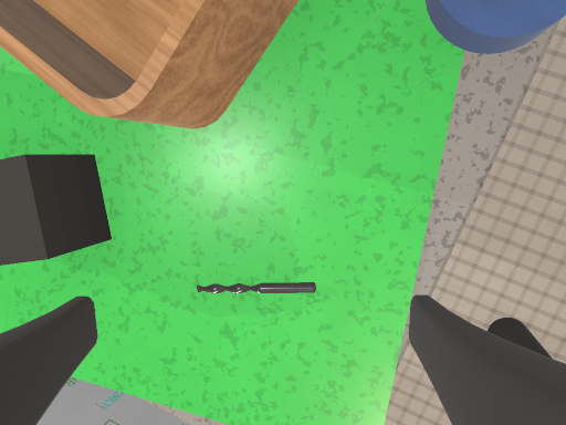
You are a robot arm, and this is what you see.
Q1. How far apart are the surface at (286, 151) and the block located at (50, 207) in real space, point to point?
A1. Just about 0.107 metres.

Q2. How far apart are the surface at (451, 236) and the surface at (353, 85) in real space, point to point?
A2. Just about 0.078 metres.

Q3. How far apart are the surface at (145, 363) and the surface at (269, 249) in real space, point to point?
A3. Just about 0.095 metres.

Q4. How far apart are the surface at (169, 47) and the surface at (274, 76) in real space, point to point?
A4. Just about 0.069 metres.

